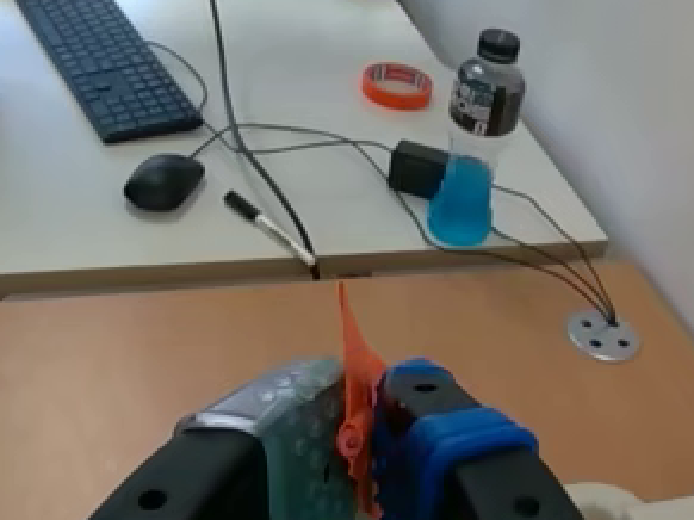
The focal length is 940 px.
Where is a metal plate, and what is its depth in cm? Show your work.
Location: (604, 342)
Opposite edges: (568, 323), (639, 352)
Span in the image = sqrt((639 - 568)**2 + (352 - 323)**2) = 77 px
Physical span ~ 7.6 cm
Distance = focal length * physical span / span in the image = 940 * 7.6 / 77 = 92.8 cm
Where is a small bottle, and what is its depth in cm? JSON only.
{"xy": [487, 87], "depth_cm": 87.4}
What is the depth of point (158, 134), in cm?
102.9
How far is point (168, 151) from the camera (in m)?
1.010
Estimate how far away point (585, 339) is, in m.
0.933
